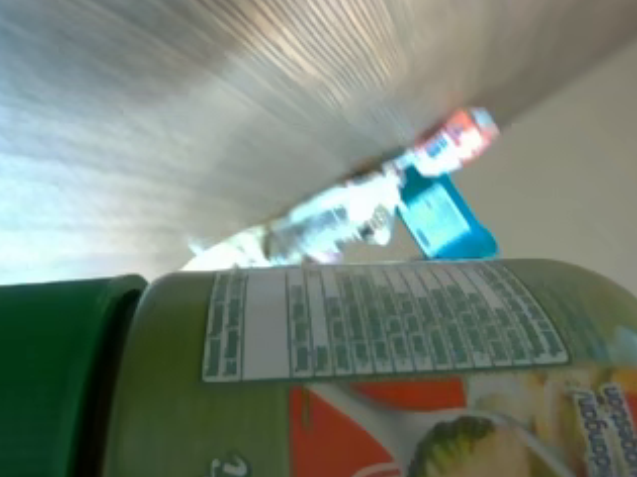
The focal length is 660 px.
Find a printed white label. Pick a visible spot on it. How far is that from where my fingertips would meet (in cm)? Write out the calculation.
Where the fingertips would meet: at (311, 461), depth ≈ 9.5 cm
Printed white label: at (350, 332), depth ≈ 7.2 cm
Ahead = object depth - fingertip depth = 7.2 - 9.5 = -2.3 cm
Right of the fingertips ≈ 0.5 cm
Down from the fingertips ≈ -2.2 cm
Total distance = √(ahead² + right² + down²) = √((-2.3)² + 0.5² + (-2.2)²) = 3.2 cm
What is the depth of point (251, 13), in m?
0.22
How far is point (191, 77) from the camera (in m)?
0.24
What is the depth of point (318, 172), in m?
0.49
